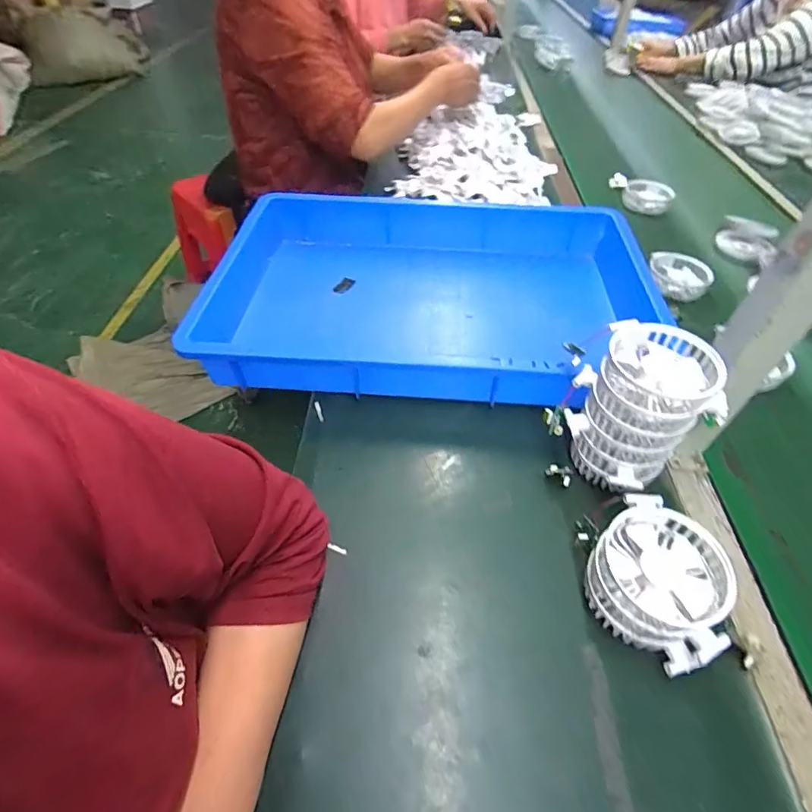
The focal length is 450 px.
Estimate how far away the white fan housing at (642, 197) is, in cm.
89.7
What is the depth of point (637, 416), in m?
0.386
